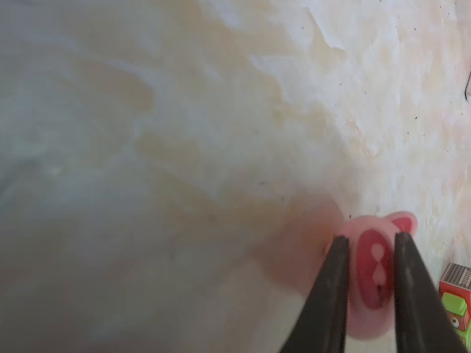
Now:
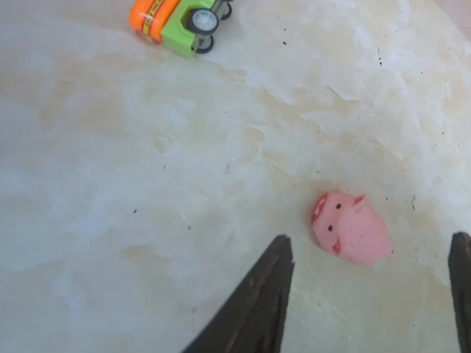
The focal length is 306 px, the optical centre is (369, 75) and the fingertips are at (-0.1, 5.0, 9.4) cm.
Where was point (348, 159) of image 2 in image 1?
[315, 153]
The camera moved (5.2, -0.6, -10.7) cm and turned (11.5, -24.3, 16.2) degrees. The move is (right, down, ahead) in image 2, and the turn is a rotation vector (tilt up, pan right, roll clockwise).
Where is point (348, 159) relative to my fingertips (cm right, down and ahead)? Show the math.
Match in image 1: (315, 153)
Lens distortion: small
Without the rotation = (315, 153) rotated by (-11.5, 24.3, -16.2) degrees = (483, 221)
Parallax in x = 483 - 348 = 135 px
Pixels from centre = 483 - 369 = 114 px
Depth = (focal length * move right - pixels from centre * move ahead) / parallax = (306 * 5.2 - 114 * (-10.7)) / 135 = (1591.2 - (-1219.8)) / 135 = 2811 / 135 = 20.8 cm
Right of the camera ~ -1.4 cm
Down from the camera ~ 5.4 cm
Offset = (right, down, depth) - fingertips = (-1.4, 5.4, 20.8) - (-0.1, 5.0, 9.4) = (-1.3, 0.4, 11.4) cm
Between the fingers? no
